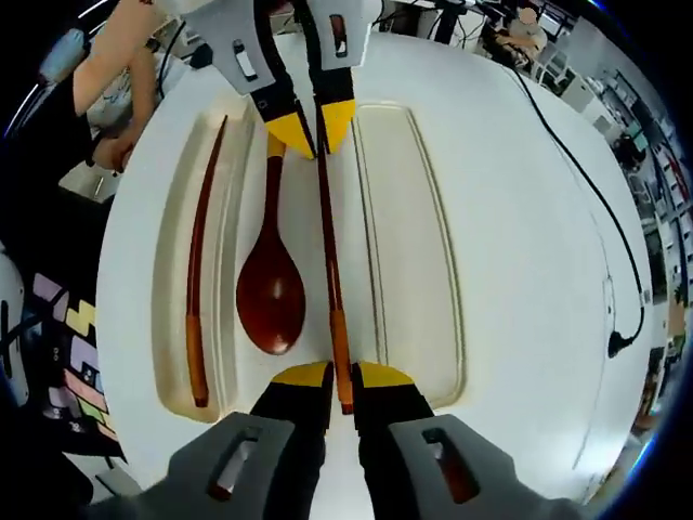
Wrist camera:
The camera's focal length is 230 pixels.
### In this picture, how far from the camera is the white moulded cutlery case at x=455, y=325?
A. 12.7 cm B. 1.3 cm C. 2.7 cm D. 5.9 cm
A

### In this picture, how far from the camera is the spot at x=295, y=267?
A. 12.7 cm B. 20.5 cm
A

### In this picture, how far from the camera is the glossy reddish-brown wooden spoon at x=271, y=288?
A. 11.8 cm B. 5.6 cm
A

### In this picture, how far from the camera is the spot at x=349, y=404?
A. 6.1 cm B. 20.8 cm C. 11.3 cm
C

